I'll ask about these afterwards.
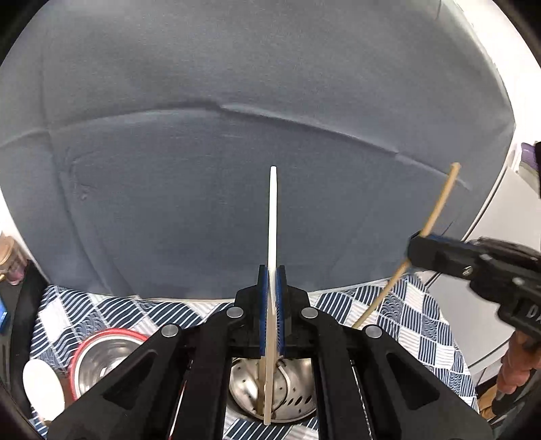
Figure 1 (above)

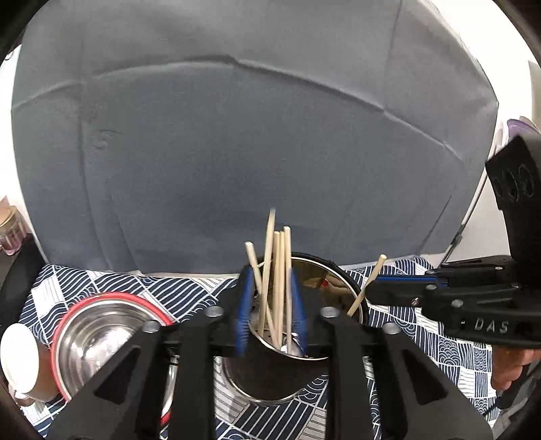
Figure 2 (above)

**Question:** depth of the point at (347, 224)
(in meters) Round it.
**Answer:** About 0.35 m

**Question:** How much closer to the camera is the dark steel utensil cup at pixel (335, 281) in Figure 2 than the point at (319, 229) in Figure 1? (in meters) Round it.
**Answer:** 0.10 m

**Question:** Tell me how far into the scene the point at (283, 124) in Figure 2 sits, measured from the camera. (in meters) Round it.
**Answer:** About 0.23 m

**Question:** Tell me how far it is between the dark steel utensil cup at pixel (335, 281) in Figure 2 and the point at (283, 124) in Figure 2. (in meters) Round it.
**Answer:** About 0.18 m

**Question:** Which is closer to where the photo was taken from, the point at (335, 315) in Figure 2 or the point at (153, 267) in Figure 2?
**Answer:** The point at (335, 315) in Figure 2

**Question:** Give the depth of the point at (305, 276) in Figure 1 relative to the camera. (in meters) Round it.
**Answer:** About 0.36 m

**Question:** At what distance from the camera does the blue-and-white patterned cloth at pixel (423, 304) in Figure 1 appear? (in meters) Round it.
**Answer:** About 0.44 m

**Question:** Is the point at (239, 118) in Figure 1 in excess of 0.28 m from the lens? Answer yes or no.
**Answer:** No

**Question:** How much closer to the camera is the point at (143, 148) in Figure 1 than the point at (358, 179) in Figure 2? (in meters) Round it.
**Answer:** 0.14 m

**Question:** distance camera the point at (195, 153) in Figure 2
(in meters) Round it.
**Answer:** About 0.22 m

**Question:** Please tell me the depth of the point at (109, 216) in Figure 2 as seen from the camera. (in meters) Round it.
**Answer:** About 0.23 m

